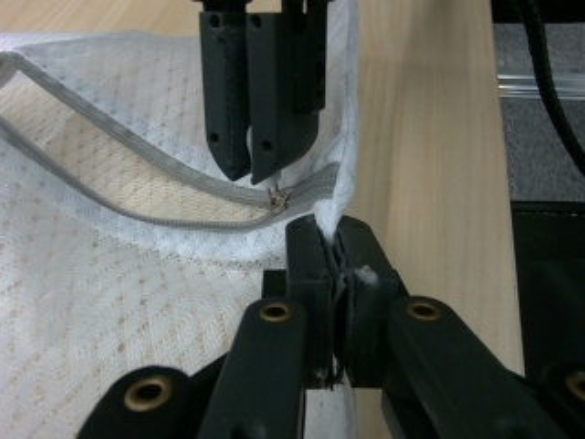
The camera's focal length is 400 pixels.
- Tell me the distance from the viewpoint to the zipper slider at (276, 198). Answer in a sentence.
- The camera is 13.1 cm from the zipper slider at (276, 198).
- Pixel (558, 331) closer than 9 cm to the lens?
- No.
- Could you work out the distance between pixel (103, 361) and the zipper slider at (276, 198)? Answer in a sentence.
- It comes to 7.2 cm.
